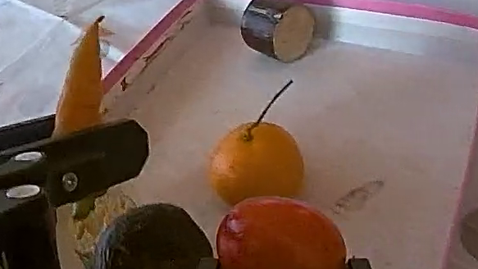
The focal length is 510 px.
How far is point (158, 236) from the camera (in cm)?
18.1
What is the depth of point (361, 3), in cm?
28.2
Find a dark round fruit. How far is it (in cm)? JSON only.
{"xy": [150, 252], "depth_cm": 17.9}
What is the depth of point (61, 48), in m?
0.35
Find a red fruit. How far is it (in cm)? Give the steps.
Location: (282, 252)
Edges: (216, 252), (346, 252)
Apparent size = 346 - 216 = 130 px
Real size: about 3.0 cm
Distance from the camera = focal length * real size / apparent size = 510 * 3.0 / 130 = 11.8 cm
